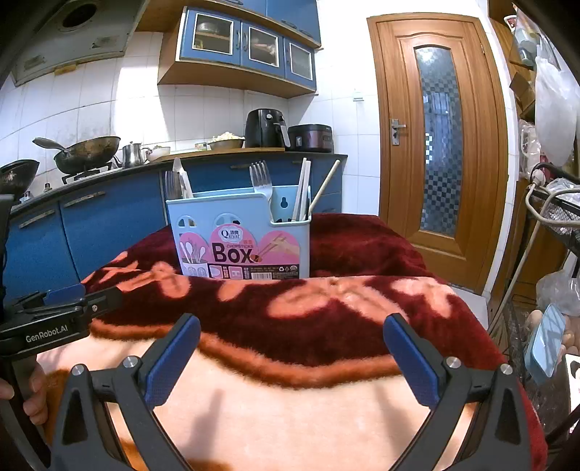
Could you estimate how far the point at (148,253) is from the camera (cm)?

roughly 37.2 cm

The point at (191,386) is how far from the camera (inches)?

roughly 5.0 in

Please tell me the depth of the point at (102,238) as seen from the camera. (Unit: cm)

roughly 51.6 cm

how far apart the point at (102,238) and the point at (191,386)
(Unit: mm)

roughly 667 mm

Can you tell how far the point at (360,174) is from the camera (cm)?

roughly 143.5 cm

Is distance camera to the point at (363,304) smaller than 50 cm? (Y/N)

Y

